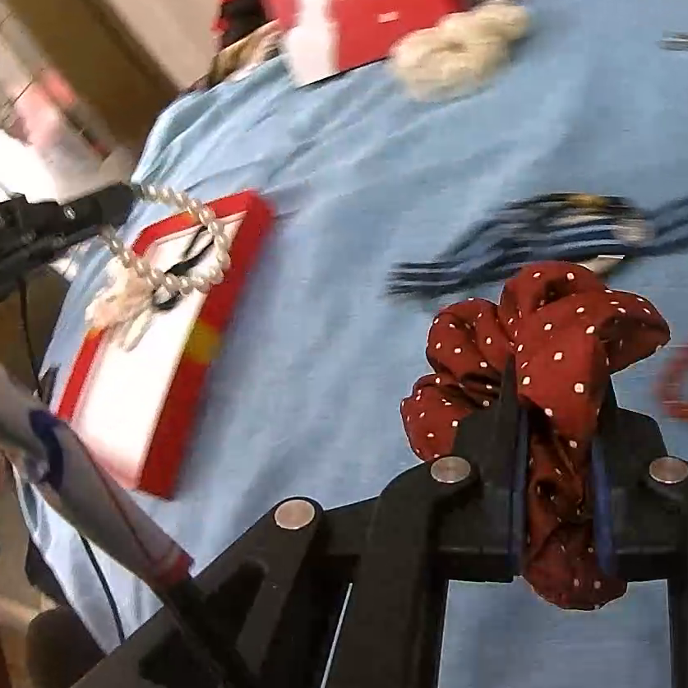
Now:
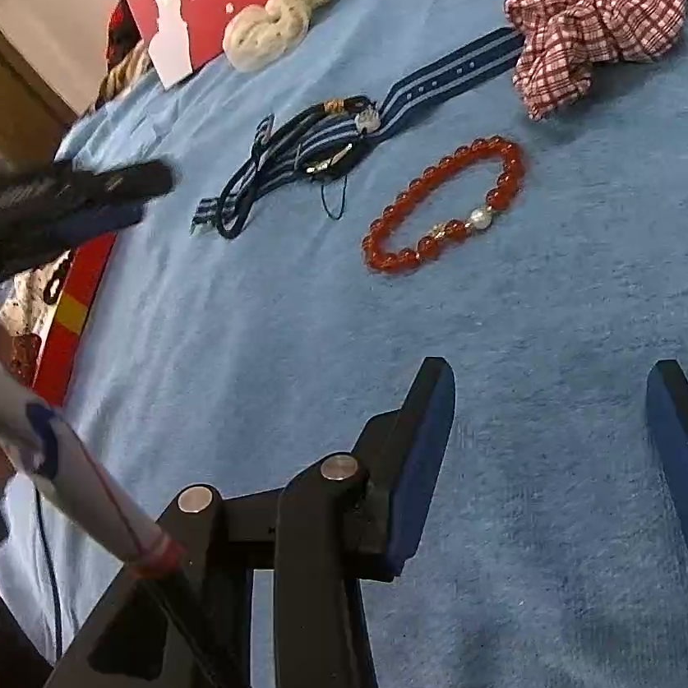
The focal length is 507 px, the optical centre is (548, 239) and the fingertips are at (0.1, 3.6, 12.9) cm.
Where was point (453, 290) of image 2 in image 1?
out of view
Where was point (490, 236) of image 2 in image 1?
out of view
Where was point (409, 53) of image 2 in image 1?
[655, 147]
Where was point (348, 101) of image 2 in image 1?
[602, 200]
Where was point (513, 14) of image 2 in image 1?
out of view
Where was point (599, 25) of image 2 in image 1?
out of view
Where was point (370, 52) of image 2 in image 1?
[606, 135]
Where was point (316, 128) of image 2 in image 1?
[564, 222]
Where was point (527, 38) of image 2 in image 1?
out of view
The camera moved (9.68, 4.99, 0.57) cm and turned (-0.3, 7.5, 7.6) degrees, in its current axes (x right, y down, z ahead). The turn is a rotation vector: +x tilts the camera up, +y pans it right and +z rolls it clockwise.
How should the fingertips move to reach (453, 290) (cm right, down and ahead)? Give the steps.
Match in image 1: out of view, so can't triangulate
Depth by eye ≈ 16.6 cm
Right of the camera = (x - centre x) × depth / focal length = (453 - 548) × 16.6 / 507 = -3.1 cm
Down from the camera = (y - centre y) × depth / focal length = (290 - 239) × 16.6 / 507 = 1.7 cm
From the fingertips = (right, down, depth) - fingertips = (-3.1, 1.7, 16.6) - (0.1, 3.6, 12.9) = (-3.2, -1.9, 3.7) cm
Is that point where the fingertips would close? no
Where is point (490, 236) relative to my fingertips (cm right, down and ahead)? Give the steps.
Match in image 1: out of view, so can't triangulate
Depth by eye ≈ 17.3 cm
Right of the camera = (x - centre x) × depth / focal length = (490 - 548) × 17.3 / 507 = -2.0 cm
Down from the camera = (y - centre y) × depth / focal length = (236 - 239) × 17.3 / 507 = -0.1 cm
From the fingertips = (right, down, depth) - fingertips = (-2.0, -0.1, 17.3) - (0.1, 3.6, 12.9) = (-2.1, -3.7, 4.4) cm
Is that point where the fingertips would close? no
